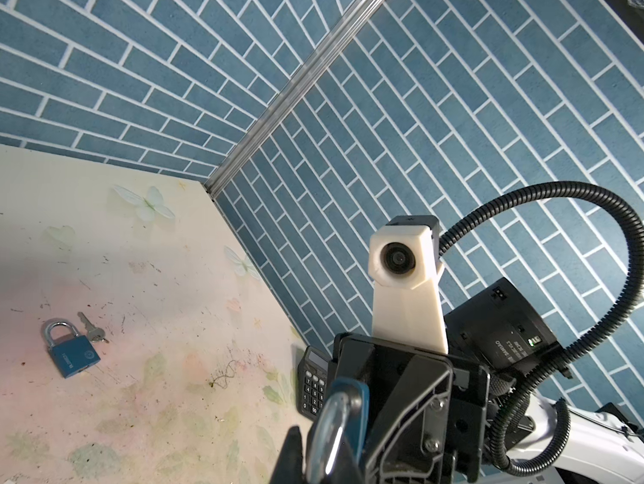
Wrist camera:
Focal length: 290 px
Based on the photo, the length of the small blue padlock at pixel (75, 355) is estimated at 7.0 cm.
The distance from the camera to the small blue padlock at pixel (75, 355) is 32.7 cm.
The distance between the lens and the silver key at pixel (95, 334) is 36.6 cm.
